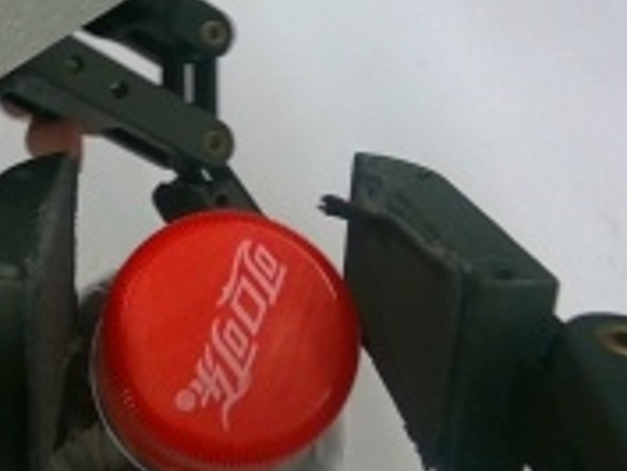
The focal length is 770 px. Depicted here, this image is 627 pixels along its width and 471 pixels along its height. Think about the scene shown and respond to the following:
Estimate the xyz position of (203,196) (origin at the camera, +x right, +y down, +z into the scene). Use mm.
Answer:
(-22, -8, 150)

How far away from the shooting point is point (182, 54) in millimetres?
150

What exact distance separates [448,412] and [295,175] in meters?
0.239

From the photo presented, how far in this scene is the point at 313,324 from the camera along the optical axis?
109 mm

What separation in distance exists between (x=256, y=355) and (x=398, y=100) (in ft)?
0.866

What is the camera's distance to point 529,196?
0.348m

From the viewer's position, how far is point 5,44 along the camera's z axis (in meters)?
0.063

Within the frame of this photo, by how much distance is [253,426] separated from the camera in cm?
10.2

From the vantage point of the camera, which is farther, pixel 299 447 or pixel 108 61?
pixel 108 61

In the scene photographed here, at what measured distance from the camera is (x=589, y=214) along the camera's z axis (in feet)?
1.150

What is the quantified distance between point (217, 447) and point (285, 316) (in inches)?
0.77

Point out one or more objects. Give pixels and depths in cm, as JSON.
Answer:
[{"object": "cap", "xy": [228, 345], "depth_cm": 10.4}]

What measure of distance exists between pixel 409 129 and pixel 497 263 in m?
0.260

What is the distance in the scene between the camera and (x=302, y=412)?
0.105 metres

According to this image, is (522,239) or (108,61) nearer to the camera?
(108,61)

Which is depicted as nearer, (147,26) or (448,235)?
(448,235)

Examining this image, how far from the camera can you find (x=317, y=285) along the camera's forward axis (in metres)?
0.111

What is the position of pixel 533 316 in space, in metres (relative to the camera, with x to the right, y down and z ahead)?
(0.023, 0.009, 0.093)
